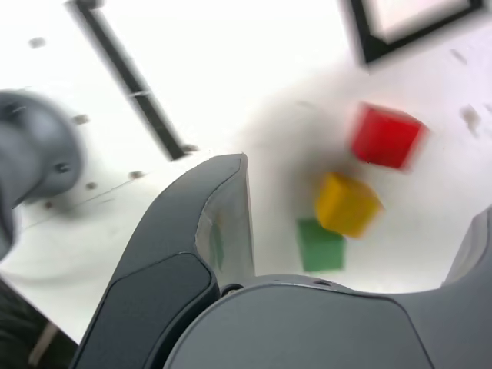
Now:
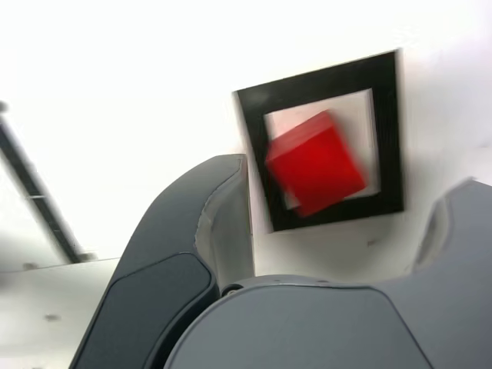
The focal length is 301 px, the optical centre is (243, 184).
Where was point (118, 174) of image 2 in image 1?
[217, 46]
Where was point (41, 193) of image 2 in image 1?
[141, 89]
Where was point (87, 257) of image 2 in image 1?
[189, 149]
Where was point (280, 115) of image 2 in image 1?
out of view
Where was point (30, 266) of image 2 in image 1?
[134, 175]
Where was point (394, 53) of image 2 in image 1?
out of view
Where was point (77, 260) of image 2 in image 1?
[179, 154]
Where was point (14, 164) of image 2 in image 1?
[115, 63]
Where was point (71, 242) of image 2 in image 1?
[174, 136]
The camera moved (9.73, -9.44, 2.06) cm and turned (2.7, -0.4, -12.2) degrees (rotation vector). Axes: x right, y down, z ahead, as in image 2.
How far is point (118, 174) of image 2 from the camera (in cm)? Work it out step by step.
Same point in image 1: (217, 46)
Lens distortion: small
With the camera's turn undone = (217, 46) rotated by (-2.7, 0.4, 12.2) degrees = (247, 61)
Shift in x = 247 − 118 = 129 px
Pixels from centre = 247 − 243 = 4 px
Depth = (focal length × move right − pixels from centre × move ahead) ÷ shift = (301 × 9.73 − 4 × 2.06) ÷ 129 = (2928.73 − 8.24) ÷ 129 = 2920.49 ÷ 129 = 22.6 cm
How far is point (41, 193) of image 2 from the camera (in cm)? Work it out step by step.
Same point in image 1: (141, 89)
Lens distortion: small
With the camera's turn undone = (141, 89) rotated by (-2.7, 0.4, 12.2) degrees = (165, 86)
Shift in x = 165 − 41 = 124 px
Pixels from centre = 165 − 243 = -78 px
Depth = (focal length × move right − pixels from centre × move ahead) ÷ shift = (301 × 9.73 − (-78) × 2.06) ÷ 124 = (2928.73 − (-160.68)) ÷ 124 = 3089.41 ÷ 124 = 24.9 cm
